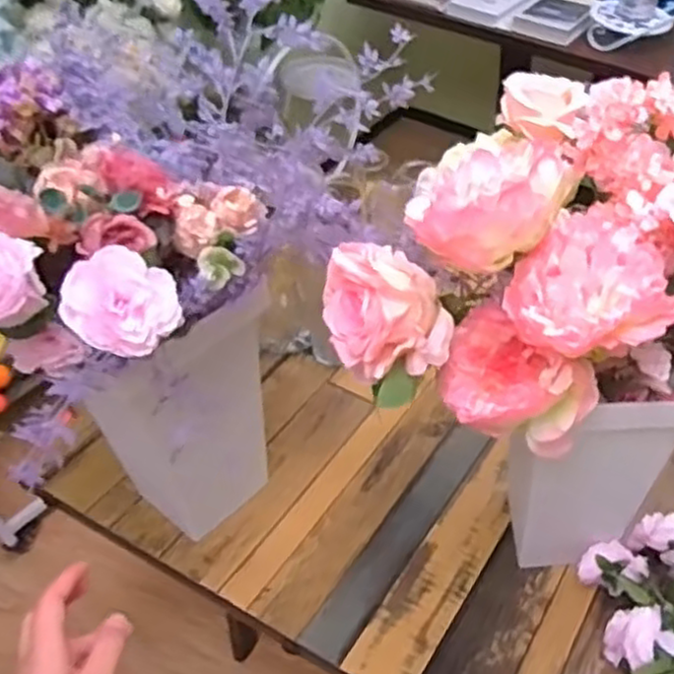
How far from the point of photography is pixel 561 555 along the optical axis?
799 millimetres

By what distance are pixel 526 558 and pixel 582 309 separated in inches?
17.34

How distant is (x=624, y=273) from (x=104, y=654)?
1.407 ft

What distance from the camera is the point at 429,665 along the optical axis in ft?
2.514

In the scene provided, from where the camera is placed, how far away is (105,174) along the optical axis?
60.8cm

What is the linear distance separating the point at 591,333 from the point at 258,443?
1.599 ft

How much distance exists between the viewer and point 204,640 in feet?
4.858

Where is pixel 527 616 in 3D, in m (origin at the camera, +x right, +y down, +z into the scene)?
(0.222, 0.316, 0.784)

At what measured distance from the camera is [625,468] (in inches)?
30.08

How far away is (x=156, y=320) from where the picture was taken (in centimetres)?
52.0

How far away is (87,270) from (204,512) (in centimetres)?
44.6

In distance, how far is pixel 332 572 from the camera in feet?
2.810

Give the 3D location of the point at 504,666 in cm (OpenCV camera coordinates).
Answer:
(18.6, 35.4, 75.0)

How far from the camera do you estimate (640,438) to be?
0.752 meters

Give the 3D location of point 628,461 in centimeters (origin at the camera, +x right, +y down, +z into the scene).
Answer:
(33.4, 14.2, 76.2)

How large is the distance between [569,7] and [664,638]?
155.4 cm

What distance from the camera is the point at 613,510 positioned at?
77.4 centimetres
